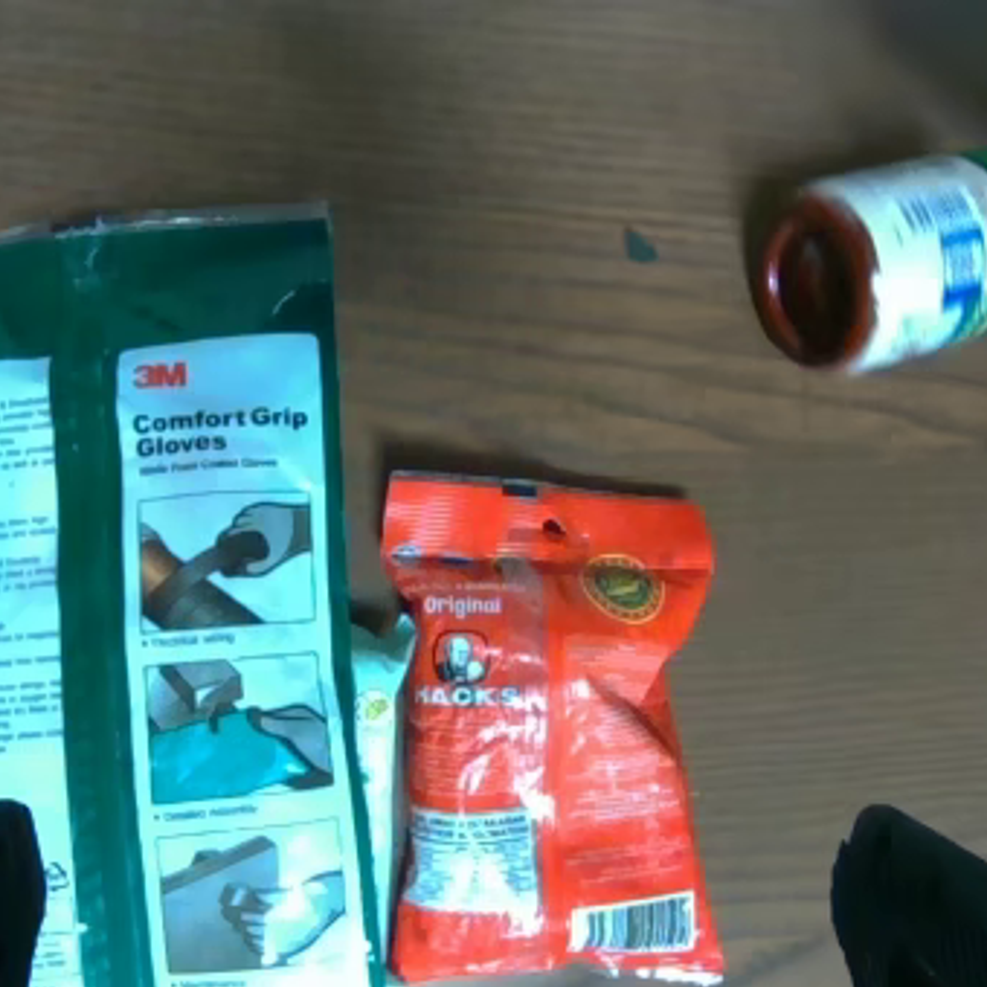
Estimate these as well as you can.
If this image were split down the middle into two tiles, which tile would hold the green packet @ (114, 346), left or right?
Left

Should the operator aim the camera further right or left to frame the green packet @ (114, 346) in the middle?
Left

